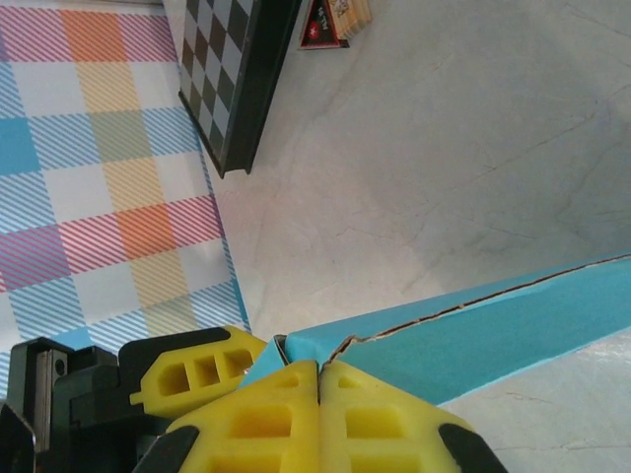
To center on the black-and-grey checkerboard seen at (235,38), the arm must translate left.
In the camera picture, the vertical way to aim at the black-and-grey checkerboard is up.
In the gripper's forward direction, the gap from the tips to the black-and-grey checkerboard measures thirty-nine centimetres.
